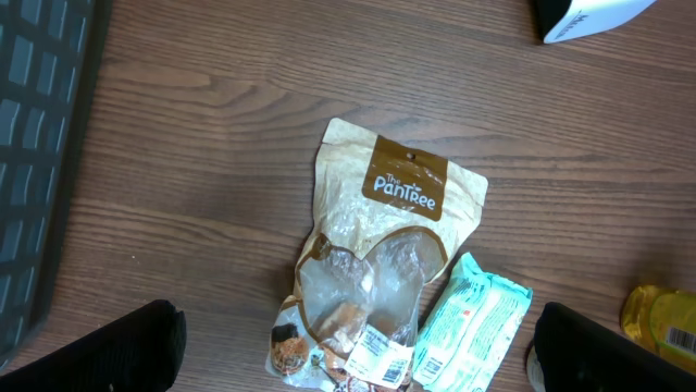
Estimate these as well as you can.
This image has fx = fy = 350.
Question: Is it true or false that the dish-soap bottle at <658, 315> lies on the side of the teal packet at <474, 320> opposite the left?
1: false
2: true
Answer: 2

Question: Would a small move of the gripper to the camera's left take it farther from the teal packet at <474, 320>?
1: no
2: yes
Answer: 2

